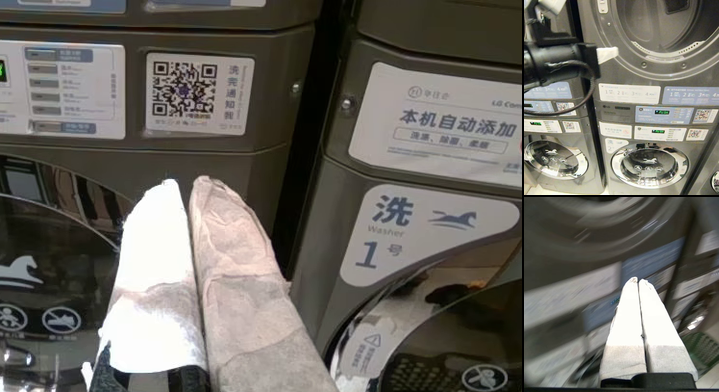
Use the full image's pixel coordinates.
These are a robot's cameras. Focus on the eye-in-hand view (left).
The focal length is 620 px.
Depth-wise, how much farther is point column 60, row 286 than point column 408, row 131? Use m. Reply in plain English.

It's 0.168 m farther away.

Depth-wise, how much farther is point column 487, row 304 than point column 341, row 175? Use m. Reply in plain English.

It's 0.101 m farther away.

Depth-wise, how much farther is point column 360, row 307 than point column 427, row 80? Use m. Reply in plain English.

It's 0.186 m farther away.

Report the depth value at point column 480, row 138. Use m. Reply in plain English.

Maybe 0.614 m.

